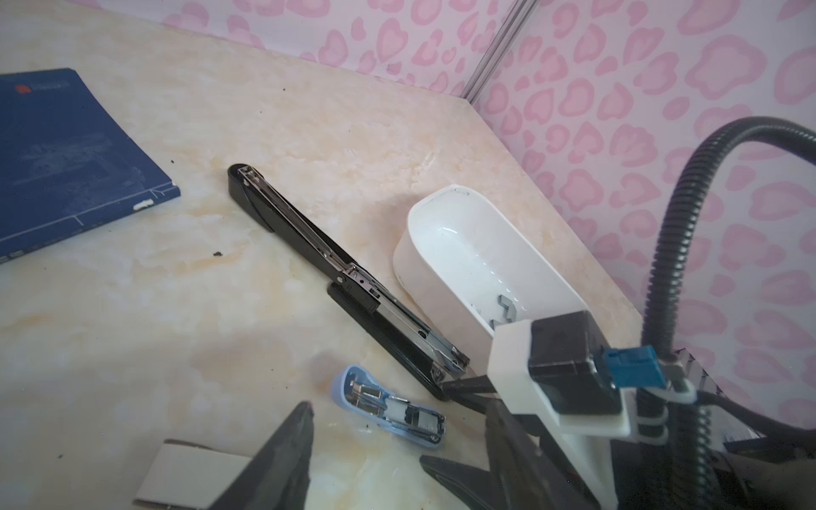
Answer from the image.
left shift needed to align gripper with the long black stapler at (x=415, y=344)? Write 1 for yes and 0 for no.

0

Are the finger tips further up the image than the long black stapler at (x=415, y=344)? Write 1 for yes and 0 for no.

0

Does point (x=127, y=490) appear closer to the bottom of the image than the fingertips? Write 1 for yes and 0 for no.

1

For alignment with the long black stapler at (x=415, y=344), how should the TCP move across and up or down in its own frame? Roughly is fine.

right 2cm, down 10cm

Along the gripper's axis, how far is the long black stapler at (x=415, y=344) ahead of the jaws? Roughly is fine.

about 14cm

